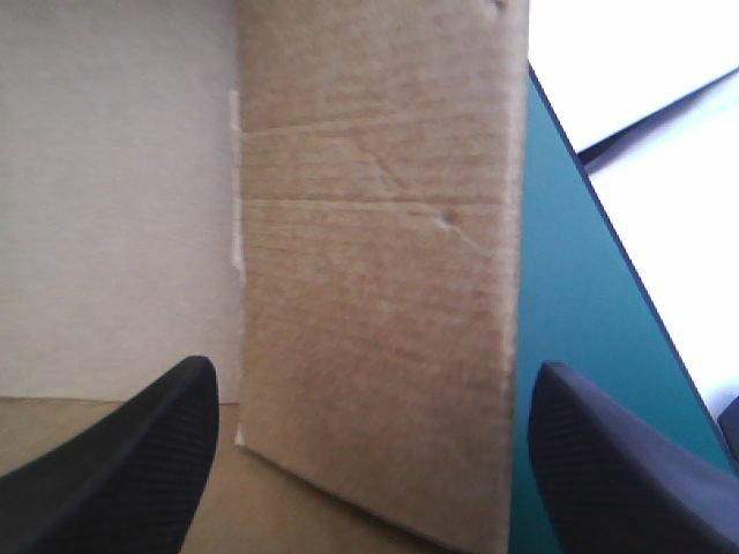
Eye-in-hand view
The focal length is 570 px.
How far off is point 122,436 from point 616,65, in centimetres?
34.0 cm.
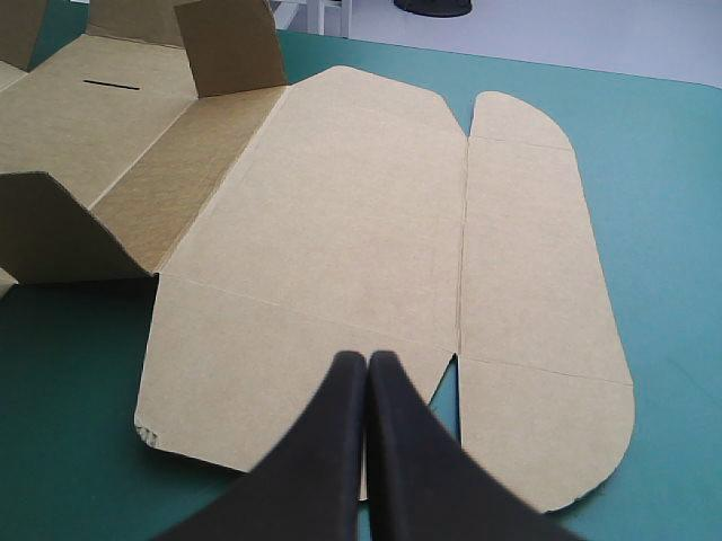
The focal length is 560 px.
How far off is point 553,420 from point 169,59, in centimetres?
53.7 cm.
